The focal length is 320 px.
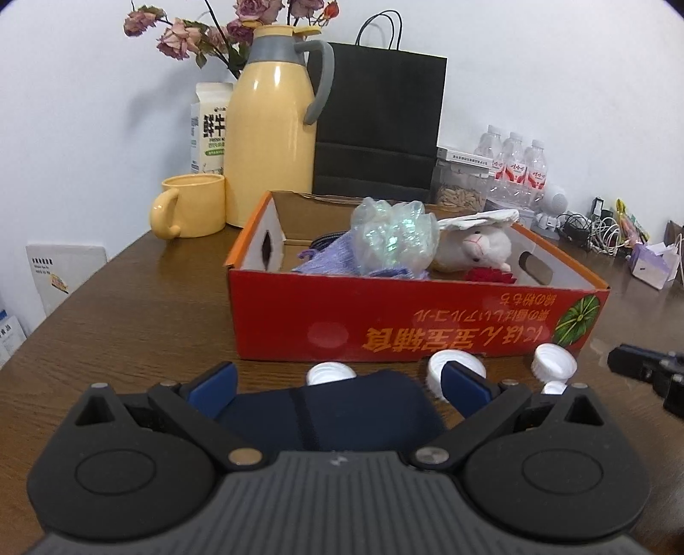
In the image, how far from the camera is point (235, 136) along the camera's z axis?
0.397 m

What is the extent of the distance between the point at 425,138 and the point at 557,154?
42.4 cm

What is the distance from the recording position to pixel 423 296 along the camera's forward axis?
7.68 inches

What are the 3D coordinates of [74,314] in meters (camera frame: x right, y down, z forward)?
(-0.254, 0.028, 0.227)

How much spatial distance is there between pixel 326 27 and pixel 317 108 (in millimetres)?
331

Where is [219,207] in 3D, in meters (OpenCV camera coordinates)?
(-0.171, -0.110, 0.424)

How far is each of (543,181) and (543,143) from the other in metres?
0.096

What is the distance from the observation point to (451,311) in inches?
8.04

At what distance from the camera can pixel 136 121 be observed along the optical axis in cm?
58.0

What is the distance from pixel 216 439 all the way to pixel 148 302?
251 millimetres

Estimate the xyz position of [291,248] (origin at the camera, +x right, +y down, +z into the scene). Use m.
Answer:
(-0.061, -0.046, 0.398)

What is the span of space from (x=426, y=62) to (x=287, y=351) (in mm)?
545

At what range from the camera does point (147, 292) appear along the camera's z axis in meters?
0.277

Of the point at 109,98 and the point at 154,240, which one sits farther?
the point at 109,98

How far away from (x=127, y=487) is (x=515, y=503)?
71mm

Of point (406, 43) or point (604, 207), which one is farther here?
point (604, 207)

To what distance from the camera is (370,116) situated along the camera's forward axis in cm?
51.6

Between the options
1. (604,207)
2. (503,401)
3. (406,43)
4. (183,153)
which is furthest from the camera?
(604,207)

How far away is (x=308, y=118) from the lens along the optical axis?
391 mm

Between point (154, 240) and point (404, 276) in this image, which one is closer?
point (404, 276)

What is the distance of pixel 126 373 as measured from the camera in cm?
18.2

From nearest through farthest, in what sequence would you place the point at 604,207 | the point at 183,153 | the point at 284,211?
the point at 284,211 → the point at 183,153 → the point at 604,207

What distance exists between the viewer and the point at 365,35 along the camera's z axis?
0.519 meters
